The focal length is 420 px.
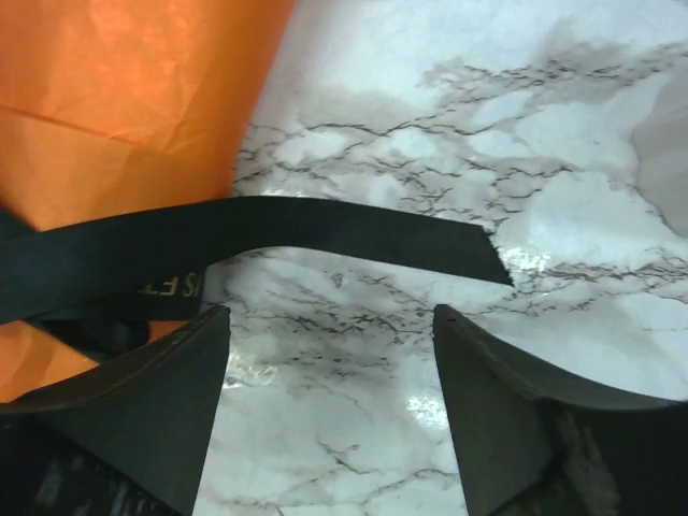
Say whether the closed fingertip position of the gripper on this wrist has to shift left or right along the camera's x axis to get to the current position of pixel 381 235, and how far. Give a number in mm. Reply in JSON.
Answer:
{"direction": "right", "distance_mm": 22}

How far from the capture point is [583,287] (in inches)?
7.74

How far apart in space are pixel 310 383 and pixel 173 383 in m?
0.106

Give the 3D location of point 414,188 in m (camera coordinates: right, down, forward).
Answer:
(0.031, -0.033, 0.196)

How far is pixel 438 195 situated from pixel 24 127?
160 mm

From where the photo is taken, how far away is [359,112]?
7.70 inches

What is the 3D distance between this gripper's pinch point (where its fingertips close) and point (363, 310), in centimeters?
5.1

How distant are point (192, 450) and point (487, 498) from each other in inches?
2.97

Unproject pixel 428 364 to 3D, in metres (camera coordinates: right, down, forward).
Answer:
(0.038, 0.049, 0.199)

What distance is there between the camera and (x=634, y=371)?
0.647 feet

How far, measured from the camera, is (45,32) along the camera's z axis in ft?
0.442

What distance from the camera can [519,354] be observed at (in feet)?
0.316

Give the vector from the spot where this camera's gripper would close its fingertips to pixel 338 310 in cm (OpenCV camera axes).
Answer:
(0.2, 0.4, 4.9)

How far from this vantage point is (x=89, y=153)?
134 mm

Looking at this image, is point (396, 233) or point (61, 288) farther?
point (396, 233)

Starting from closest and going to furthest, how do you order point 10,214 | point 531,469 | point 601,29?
1. point 531,469
2. point 10,214
3. point 601,29

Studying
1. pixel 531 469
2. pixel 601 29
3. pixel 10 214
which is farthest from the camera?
pixel 601 29

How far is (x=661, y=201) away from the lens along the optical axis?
190mm

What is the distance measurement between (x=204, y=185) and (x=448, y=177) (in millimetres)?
108

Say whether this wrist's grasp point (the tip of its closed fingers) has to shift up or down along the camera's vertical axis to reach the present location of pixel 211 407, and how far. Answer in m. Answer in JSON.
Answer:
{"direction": "down", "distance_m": 0.025}

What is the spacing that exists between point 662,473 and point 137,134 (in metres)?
0.151

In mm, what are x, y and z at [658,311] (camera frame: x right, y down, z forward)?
(147, 24, 196)

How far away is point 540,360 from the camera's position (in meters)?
0.093

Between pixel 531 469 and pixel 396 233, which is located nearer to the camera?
pixel 531 469

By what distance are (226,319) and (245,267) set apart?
55 mm

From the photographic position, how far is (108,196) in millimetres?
137

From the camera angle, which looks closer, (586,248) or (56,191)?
(56,191)
